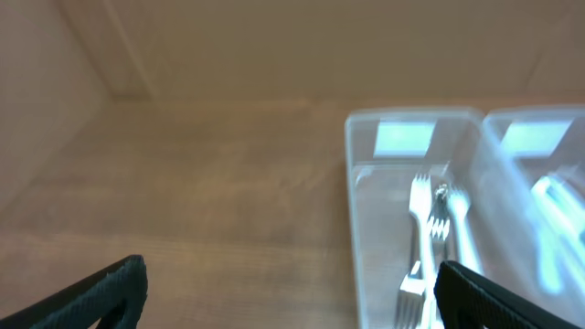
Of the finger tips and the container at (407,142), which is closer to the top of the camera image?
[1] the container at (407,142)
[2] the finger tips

1

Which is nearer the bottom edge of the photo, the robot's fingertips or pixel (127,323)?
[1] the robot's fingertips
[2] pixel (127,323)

2

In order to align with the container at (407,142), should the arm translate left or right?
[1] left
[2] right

2

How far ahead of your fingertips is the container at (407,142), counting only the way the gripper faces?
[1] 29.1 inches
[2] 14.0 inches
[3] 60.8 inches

2

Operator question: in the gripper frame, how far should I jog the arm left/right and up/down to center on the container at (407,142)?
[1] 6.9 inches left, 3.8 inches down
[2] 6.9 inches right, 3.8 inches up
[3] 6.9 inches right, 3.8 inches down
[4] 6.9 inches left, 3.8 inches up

3

